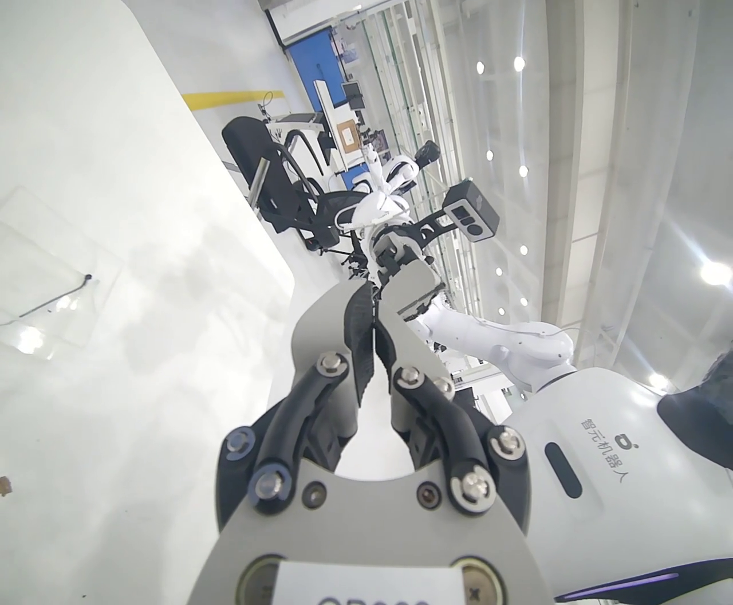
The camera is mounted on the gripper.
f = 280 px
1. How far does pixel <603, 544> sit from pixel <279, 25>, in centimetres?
Approx. 615.7 centimetres.
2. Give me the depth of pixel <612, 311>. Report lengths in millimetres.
Approx. 3967 millimetres.
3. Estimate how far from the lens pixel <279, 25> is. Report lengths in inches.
Approx. 157.1 inches.
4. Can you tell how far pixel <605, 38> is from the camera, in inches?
Approx. 97.4 inches.
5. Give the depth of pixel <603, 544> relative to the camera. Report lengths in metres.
Approx. 0.271 metres.
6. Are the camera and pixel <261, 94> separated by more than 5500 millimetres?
No.
